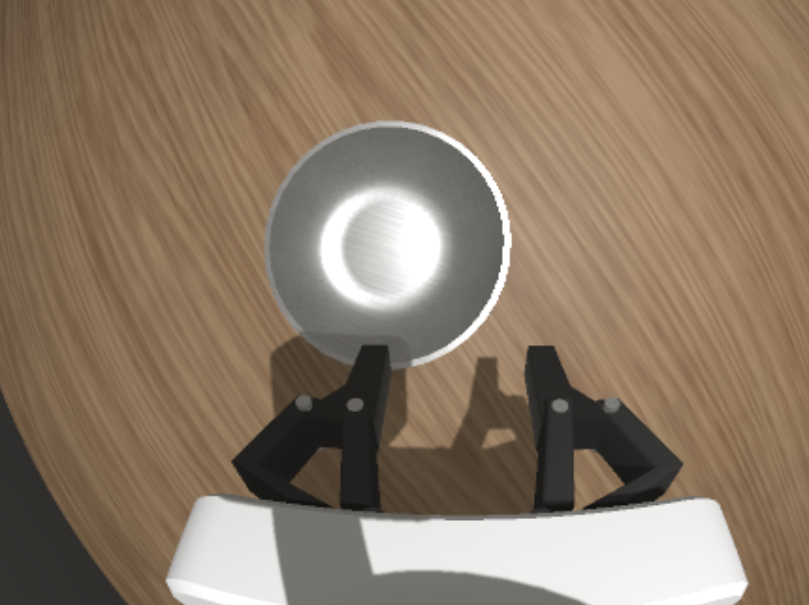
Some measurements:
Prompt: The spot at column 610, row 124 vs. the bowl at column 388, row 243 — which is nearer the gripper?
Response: the bowl

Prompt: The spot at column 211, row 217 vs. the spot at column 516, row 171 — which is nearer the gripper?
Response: the spot at column 516, row 171

